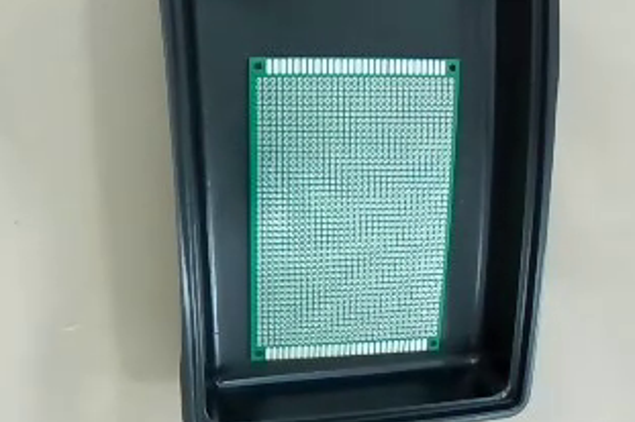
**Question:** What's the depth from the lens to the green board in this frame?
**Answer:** approximately 275 millimetres

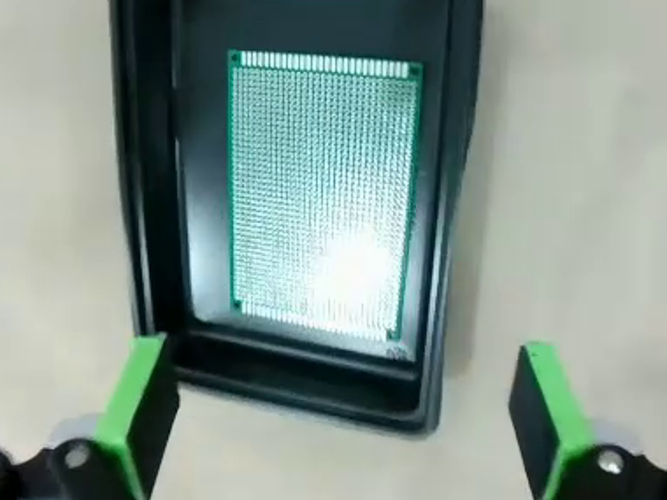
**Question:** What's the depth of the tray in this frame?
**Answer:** approximately 250 millimetres

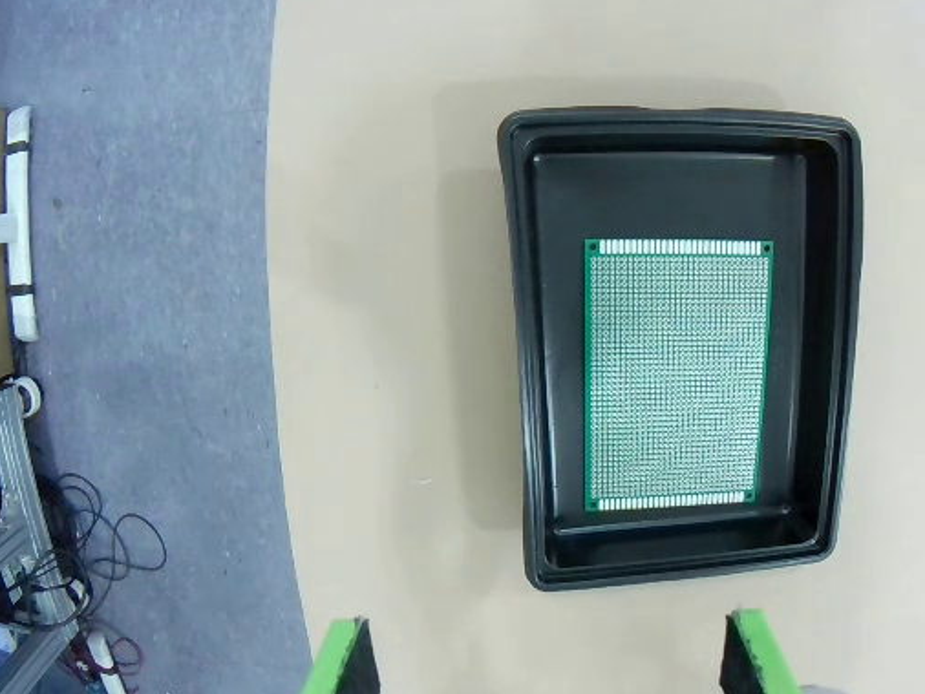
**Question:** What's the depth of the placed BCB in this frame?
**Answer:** approximately 274 millimetres

